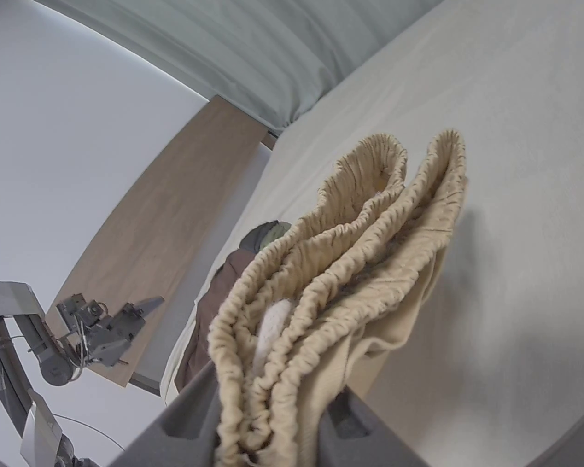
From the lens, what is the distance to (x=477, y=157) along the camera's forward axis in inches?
10.23

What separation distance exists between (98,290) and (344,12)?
4.935ft

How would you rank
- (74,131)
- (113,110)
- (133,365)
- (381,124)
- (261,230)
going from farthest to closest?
(113,110) → (74,131) → (133,365) → (261,230) → (381,124)

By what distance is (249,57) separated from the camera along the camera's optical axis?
104.2 centimetres

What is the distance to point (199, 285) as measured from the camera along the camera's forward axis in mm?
962

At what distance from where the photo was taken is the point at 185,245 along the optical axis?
0.947 meters

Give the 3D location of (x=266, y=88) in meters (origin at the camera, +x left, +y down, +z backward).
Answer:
(0.125, -0.798, -1.181)

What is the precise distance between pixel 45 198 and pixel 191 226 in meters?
0.670

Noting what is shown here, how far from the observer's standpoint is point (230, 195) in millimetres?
1141

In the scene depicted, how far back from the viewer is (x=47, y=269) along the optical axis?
0.635 meters

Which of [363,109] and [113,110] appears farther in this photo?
[113,110]

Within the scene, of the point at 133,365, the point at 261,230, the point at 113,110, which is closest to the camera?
the point at 261,230

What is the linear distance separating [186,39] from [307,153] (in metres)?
0.986

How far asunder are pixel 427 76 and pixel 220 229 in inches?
38.32

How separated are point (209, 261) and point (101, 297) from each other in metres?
0.476

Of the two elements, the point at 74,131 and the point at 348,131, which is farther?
the point at 74,131

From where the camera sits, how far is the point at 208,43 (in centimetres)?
99.3

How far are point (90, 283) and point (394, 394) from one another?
98.3 cm

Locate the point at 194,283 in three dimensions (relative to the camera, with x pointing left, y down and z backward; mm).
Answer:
(411, 214, -952)

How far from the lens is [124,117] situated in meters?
0.958

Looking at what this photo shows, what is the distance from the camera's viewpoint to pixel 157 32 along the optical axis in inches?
36.92

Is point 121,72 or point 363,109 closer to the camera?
point 363,109

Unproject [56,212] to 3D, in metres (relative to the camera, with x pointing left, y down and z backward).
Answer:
(0.961, -0.081, -0.699)
